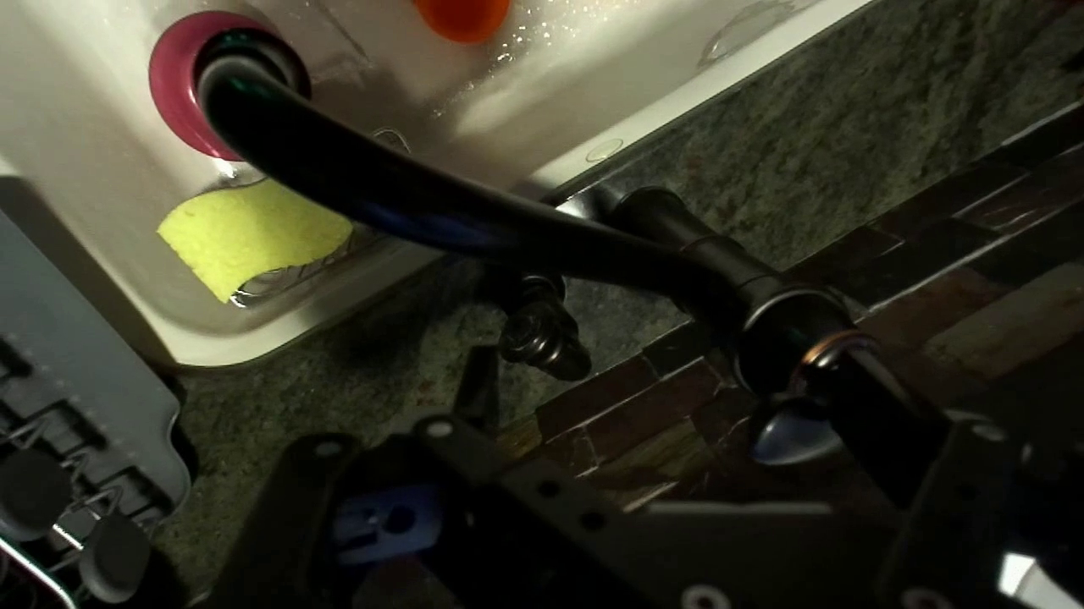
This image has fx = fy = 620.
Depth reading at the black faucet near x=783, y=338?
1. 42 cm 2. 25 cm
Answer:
2.
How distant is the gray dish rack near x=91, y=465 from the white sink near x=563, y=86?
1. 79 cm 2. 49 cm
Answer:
2.
